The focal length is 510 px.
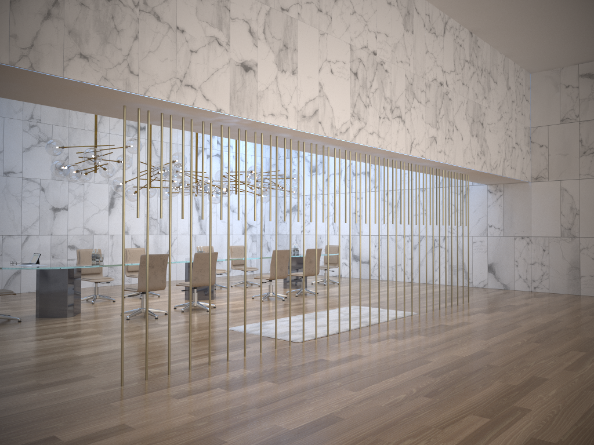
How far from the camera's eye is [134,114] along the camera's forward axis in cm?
507

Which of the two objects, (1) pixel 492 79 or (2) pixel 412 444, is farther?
(1) pixel 492 79

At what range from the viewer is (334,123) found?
6319mm

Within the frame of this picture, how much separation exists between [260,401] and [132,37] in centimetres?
315

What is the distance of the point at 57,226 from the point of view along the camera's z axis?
11.7 meters

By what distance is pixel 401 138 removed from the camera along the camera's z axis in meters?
7.50

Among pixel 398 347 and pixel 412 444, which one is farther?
pixel 398 347

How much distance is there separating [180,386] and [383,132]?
437 cm

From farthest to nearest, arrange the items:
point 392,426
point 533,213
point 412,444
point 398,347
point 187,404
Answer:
1. point 533,213
2. point 398,347
3. point 187,404
4. point 392,426
5. point 412,444

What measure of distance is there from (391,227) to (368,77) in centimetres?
777

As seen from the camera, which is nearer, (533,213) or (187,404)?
(187,404)

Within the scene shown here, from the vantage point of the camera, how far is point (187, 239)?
47.1 feet

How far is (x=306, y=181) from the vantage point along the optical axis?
641 inches

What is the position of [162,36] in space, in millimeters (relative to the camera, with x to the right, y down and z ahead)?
(-1174, -1625, 4495)

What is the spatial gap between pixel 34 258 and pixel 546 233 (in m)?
10.3

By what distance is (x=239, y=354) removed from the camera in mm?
5615

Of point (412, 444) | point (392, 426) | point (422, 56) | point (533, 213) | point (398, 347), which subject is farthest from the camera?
point (533, 213)

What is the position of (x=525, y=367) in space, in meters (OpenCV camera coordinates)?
(2.27, 1.45, 5.12)

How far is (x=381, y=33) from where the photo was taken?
280 inches

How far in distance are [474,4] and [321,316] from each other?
5.55m

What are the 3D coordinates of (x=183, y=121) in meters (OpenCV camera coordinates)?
(-1.10, -0.98, 4.97)

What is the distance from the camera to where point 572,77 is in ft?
36.8

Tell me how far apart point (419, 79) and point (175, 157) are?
172 inches
